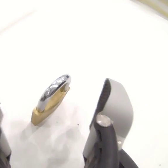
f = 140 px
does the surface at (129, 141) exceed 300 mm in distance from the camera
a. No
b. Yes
a.
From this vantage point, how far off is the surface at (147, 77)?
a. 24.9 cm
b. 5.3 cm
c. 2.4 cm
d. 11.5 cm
a.
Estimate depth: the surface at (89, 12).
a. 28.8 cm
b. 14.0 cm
a.
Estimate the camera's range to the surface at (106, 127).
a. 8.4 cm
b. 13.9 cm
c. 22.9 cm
a.
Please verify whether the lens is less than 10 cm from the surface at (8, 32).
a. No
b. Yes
a.
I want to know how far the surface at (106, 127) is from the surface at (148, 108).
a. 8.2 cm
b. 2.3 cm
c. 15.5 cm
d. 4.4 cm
c.
